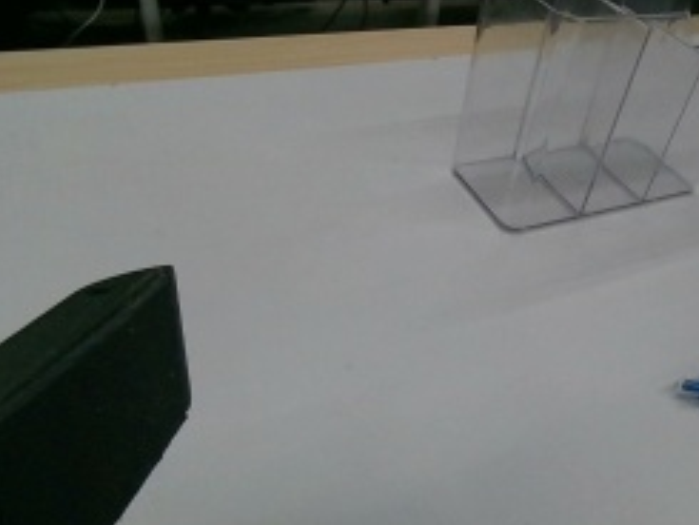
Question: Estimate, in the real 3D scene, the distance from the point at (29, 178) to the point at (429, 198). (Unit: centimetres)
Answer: Close to 17.8 centimeters.

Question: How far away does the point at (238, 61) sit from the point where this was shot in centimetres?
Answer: That's 44.5 centimeters.

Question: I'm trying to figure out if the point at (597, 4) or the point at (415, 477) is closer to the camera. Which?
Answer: The point at (415, 477) is closest.

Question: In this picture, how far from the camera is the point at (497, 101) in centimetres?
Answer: Approximately 26.5 centimeters.

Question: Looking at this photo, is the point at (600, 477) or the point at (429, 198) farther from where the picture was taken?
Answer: the point at (429, 198)

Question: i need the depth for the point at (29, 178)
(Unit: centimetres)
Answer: 29.7 centimeters from the camera.

